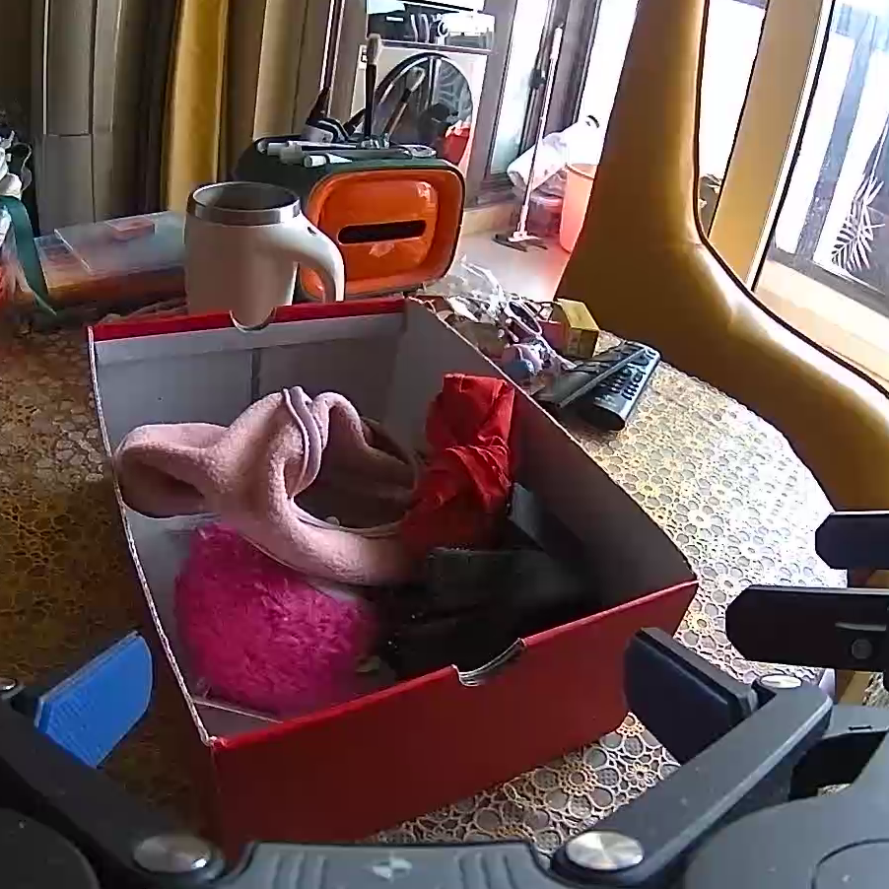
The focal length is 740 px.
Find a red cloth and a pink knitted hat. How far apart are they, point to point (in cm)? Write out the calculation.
Red cloth: pixel (464, 485), depth ≈ 33.2 cm
Pink knitted hat: pixel (245, 472), depth ≈ 28.9 cm
Offset in the image plane ≈ 9.1 cm
Depth offset = 33.2 - 28.9 = 4.3 cm
Distance = √(offset in the image plane² + depth offset²) = √(9.1² + 4.3²) = 10.1 cm
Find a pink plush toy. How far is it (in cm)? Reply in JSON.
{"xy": [278, 646], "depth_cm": 28.2}
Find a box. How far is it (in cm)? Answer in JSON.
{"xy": [349, 770], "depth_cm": 24.0}
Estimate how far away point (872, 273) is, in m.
2.094
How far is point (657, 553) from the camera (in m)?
0.305
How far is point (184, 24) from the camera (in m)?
1.454
